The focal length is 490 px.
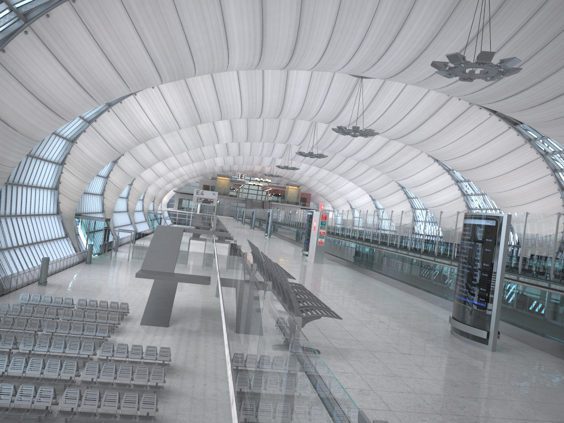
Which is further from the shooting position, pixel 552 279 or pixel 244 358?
pixel 552 279

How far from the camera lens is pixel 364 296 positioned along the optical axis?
1041cm

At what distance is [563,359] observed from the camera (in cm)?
668

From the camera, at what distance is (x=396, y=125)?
48339 mm

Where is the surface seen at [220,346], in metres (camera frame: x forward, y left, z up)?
(23.14, 2.91, -6.41)

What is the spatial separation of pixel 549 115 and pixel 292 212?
1968cm

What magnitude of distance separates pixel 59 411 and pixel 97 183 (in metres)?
47.9

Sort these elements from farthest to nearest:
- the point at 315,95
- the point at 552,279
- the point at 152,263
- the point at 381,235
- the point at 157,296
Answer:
the point at 315,95 > the point at 157,296 > the point at 152,263 > the point at 381,235 > the point at 552,279

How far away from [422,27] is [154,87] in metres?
23.1

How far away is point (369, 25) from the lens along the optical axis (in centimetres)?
2681

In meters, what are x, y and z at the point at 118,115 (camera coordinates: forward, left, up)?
(42.09, 14.12, 8.28)

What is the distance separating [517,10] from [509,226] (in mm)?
23508

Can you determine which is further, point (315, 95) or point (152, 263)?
point (315, 95)

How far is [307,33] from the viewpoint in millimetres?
27442

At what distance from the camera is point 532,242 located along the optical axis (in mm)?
10086

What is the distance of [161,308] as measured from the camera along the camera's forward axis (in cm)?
2712

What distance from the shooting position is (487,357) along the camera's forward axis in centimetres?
625

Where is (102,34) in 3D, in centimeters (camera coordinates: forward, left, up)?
(2442, 896, 883)

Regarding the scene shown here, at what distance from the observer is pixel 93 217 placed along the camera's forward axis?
50.6 meters

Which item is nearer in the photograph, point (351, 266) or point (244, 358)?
point (244, 358)

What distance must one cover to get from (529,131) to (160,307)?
36.1 metres

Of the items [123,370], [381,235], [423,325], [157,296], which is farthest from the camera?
[157,296]

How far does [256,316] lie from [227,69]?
30644 millimetres
